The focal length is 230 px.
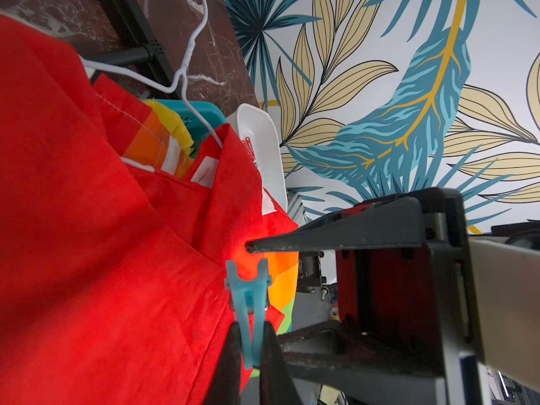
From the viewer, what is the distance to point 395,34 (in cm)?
52.8

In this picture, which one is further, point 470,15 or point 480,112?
point 480,112

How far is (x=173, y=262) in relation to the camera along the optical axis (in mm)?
146

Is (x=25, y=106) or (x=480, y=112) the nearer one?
(x=25, y=106)

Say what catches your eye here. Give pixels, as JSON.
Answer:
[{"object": "white wire hanger", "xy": [184, 68]}, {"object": "teal plastic clothespin", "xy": [247, 305]}]

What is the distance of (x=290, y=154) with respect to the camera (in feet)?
2.482

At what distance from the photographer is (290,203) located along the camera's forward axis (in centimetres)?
74.9

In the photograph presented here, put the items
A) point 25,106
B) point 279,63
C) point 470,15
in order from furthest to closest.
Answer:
point 279,63, point 470,15, point 25,106

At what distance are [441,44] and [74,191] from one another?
0.681 metres

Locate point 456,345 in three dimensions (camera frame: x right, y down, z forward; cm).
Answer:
(8.0, 5.8, 10.6)

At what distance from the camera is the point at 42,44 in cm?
10.4

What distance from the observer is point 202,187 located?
193mm

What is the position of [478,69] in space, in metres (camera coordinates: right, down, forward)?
(0.425, -0.258, 0.506)

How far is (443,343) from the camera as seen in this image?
0.338 ft

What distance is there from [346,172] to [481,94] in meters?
0.314

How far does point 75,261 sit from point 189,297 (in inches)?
2.90

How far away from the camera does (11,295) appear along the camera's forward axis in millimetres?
82

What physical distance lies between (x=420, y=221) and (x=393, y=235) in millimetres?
14
